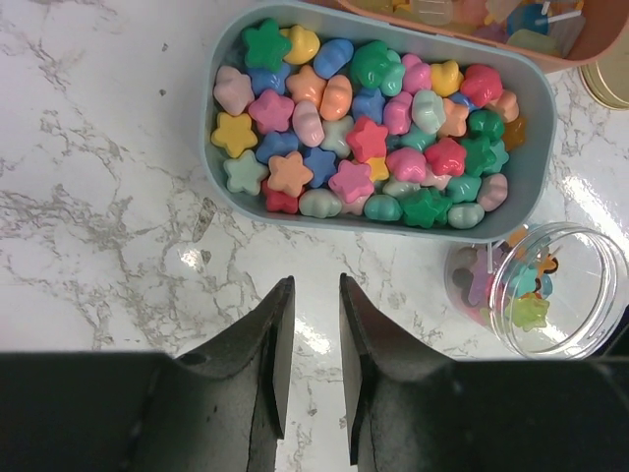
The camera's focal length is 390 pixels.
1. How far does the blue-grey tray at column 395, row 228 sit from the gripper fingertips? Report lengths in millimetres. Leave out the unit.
80
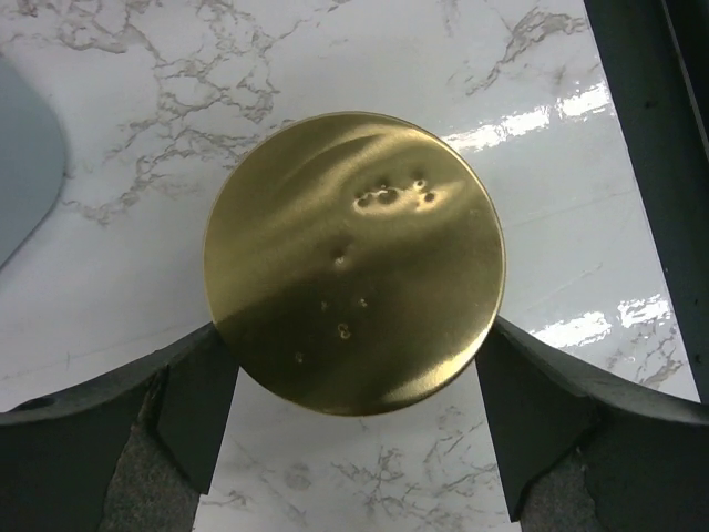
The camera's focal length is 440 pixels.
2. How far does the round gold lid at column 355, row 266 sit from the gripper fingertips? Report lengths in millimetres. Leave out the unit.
43
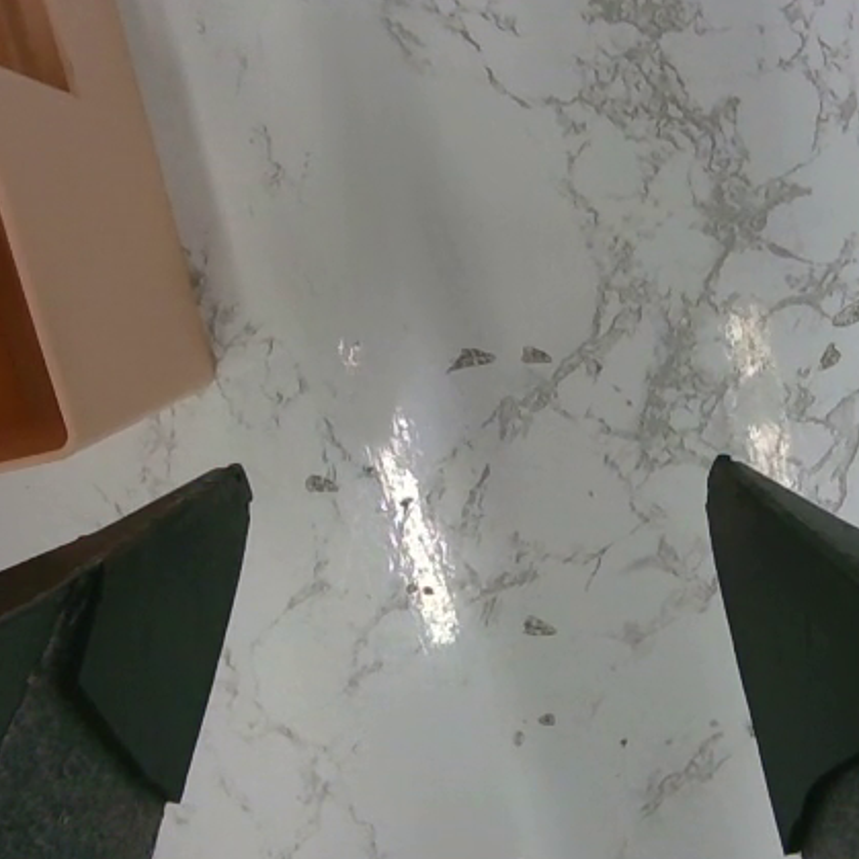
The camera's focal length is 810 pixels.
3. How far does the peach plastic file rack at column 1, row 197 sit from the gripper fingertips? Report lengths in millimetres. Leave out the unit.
110
